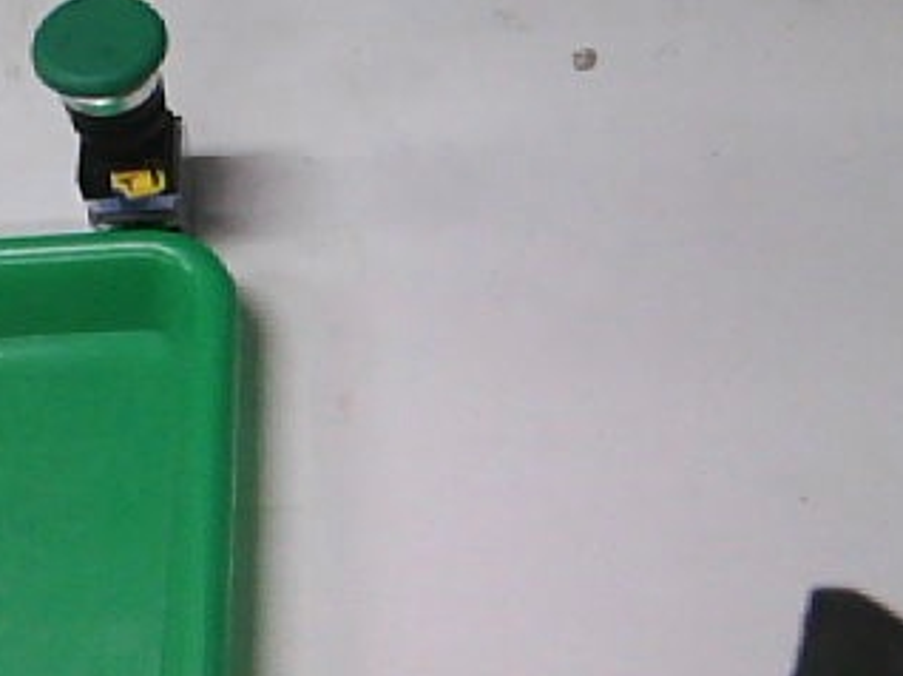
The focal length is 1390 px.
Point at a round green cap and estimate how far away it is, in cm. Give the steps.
Location: (100, 46)
Edge pixels: (32, 45), (166, 45)
Size in pixels = 166 - 32 = 134 px
Real size ≈ 3.7 cm
Distance from the camera = focal length * real size / size in pixels = 1390 * 3.7 / 134 = 38.4 cm
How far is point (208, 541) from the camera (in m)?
0.36
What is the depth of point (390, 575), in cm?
37.6
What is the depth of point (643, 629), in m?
0.36
